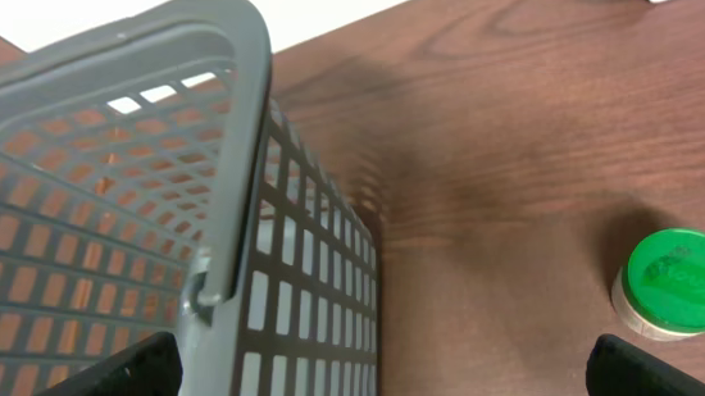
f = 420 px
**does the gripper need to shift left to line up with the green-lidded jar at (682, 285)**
No

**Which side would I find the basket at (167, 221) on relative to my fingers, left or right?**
left

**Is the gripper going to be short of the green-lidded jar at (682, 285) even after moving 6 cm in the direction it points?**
Yes

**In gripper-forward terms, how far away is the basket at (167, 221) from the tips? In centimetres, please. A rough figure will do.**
31

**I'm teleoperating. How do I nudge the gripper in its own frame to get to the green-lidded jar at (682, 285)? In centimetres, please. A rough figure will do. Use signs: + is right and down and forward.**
19, 9, 15

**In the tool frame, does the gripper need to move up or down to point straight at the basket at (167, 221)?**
down

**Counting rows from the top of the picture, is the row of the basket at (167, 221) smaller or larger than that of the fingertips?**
Smaller

